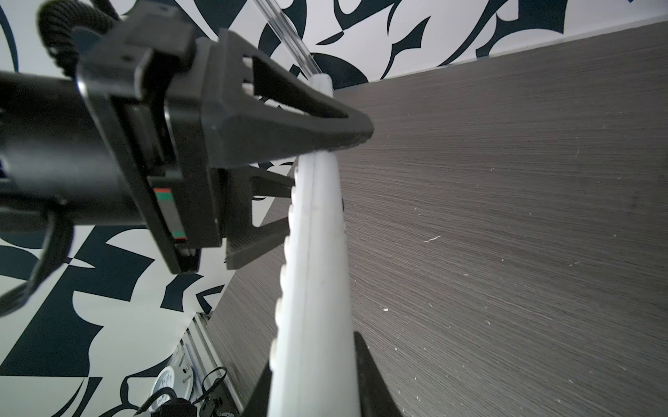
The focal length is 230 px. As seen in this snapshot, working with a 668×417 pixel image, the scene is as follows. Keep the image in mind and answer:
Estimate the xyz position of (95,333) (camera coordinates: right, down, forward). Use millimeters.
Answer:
(-484, 249, 505)

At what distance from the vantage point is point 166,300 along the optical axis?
1.928 feet

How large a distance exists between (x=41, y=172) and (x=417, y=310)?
35.2 centimetres

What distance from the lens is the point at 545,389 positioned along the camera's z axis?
0.716 feet

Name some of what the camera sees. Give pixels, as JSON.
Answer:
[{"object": "remote control", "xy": [317, 270]}]

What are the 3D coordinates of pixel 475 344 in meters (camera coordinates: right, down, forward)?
(0.176, 0.141, 0.262)

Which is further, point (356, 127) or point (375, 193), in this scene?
point (375, 193)

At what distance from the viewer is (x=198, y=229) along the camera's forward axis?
9.7 centimetres

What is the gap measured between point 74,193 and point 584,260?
0.393 meters

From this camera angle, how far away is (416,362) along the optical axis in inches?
11.34

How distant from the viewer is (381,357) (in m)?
0.315

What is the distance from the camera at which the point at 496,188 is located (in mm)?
318

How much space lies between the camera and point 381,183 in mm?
442

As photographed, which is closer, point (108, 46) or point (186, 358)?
point (108, 46)

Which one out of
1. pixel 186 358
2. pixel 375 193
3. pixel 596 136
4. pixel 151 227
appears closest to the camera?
pixel 151 227

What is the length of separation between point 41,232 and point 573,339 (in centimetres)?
38.2

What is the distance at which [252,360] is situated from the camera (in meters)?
0.450

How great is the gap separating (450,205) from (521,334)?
0.538 ft
